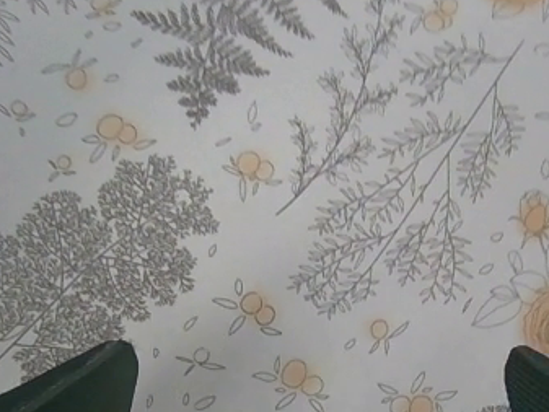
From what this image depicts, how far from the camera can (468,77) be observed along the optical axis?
0.29 meters

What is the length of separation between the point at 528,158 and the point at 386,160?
6.7cm

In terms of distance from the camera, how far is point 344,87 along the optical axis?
28.9cm

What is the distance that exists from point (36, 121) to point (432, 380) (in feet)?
0.67

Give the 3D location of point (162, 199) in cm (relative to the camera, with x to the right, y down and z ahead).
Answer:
(-4.8, -0.2, 28.0)

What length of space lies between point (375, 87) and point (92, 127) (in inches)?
4.87

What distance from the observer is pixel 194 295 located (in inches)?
10.93

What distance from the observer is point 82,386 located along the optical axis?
11.9cm

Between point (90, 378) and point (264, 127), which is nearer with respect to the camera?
point (90, 378)

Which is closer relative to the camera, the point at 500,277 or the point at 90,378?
the point at 90,378

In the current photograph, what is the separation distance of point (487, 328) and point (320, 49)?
0.15 m

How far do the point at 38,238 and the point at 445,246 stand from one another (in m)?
0.18

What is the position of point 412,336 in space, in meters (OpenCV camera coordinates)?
(0.063, 0.059, 0.282)

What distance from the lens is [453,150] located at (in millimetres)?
290

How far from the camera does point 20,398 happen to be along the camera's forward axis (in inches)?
4.16

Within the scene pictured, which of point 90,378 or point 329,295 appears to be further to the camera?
point 329,295

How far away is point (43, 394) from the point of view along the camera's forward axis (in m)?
0.11

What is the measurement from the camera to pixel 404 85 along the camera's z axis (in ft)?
0.95

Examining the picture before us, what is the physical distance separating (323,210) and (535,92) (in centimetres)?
11.4

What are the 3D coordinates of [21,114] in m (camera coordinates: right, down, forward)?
(-0.104, -0.037, 0.279)

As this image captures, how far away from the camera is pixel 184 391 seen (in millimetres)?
274
